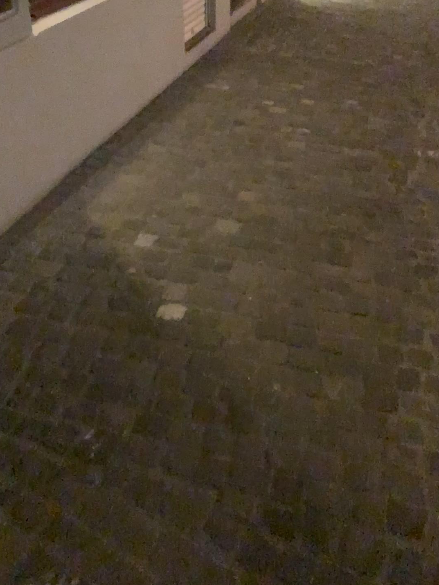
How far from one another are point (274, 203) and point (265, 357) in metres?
1.07

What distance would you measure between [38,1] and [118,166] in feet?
2.57

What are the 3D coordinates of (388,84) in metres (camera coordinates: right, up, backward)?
(1.17, 1.44, -4.50)

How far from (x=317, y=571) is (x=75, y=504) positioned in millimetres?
564

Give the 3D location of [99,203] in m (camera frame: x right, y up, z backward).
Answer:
(-0.50, 0.37, -2.78)

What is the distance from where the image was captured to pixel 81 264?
236cm

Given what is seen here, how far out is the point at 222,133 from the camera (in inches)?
140

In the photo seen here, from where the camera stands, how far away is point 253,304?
2205 millimetres

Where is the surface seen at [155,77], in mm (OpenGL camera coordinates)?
(-389, 1299, -3968)

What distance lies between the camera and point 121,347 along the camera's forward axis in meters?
1.98

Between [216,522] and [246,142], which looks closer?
[216,522]

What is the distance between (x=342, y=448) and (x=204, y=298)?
2.48 feet

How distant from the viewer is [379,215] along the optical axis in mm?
2801

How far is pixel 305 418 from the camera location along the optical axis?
1.77m

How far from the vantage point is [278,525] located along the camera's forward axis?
1.49 m

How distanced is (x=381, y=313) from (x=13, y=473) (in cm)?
125

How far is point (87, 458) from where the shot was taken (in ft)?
5.35

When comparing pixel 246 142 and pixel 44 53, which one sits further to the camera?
pixel 246 142

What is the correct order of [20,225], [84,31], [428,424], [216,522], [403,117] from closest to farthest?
[216,522] < [428,424] < [20,225] < [84,31] < [403,117]

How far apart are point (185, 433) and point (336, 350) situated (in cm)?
57

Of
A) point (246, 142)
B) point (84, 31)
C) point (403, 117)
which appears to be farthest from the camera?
point (403, 117)

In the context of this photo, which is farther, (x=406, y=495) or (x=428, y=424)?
(x=428, y=424)

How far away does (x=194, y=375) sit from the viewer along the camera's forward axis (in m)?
1.89
